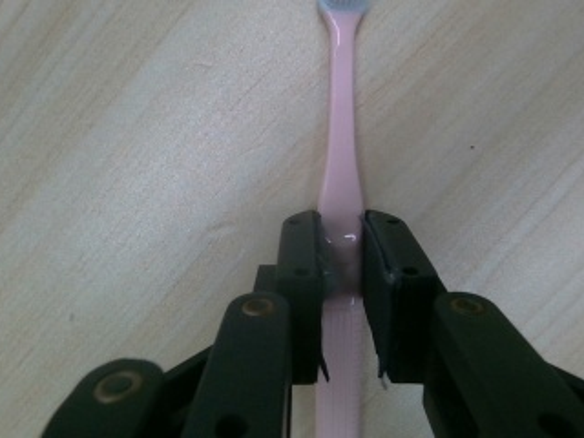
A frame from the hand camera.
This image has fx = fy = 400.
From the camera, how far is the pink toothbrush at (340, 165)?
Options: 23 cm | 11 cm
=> 11 cm
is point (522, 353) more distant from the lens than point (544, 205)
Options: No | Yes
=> No
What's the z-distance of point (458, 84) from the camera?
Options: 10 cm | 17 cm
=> 10 cm
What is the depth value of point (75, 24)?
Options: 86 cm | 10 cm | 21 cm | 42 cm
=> 10 cm
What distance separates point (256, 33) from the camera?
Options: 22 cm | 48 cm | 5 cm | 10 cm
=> 10 cm
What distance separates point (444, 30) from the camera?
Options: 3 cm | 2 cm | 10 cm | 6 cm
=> 10 cm
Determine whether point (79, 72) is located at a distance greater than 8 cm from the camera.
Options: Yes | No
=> Yes
